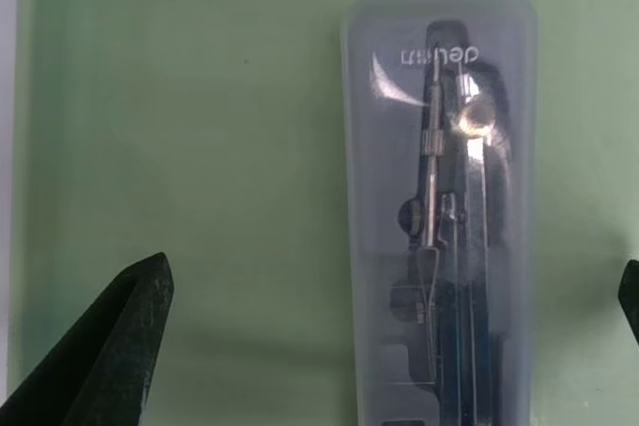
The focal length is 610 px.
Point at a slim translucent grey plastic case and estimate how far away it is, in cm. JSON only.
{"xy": [437, 48], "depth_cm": 11.9}
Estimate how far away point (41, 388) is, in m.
0.08
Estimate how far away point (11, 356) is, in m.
0.14
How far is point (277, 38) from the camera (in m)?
0.12
